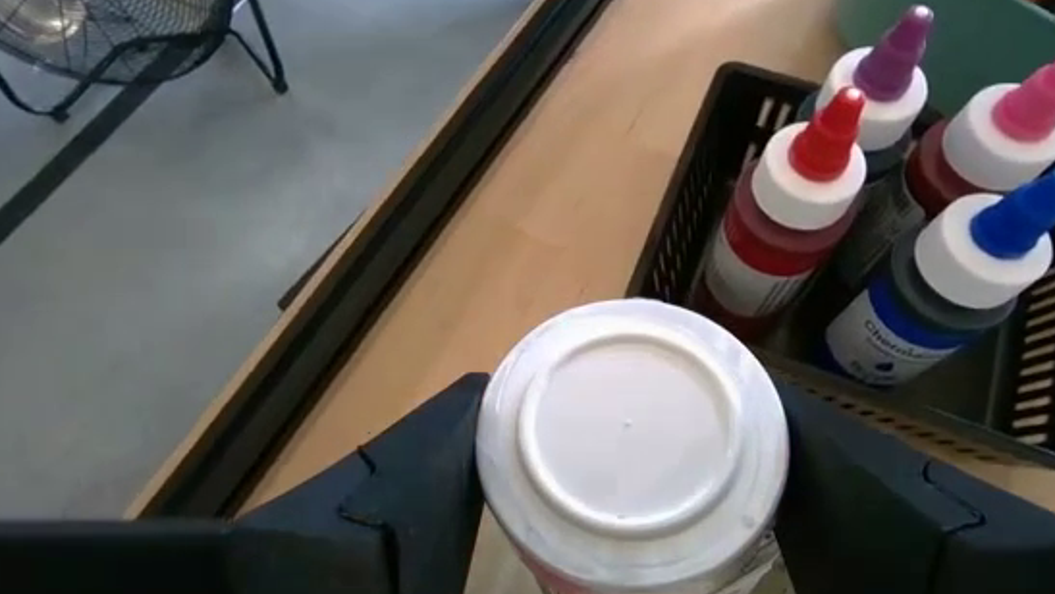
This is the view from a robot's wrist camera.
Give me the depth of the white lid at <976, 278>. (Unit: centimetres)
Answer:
It's about 15.4 cm away.
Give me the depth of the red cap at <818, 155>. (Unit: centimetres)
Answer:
It's about 15.9 cm away.
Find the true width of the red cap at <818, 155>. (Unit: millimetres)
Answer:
Something like 12 mm.
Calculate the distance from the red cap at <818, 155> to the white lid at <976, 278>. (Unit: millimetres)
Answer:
The distance is about 49 mm.
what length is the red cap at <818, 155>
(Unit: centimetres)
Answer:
My estimate is 2.6 cm.
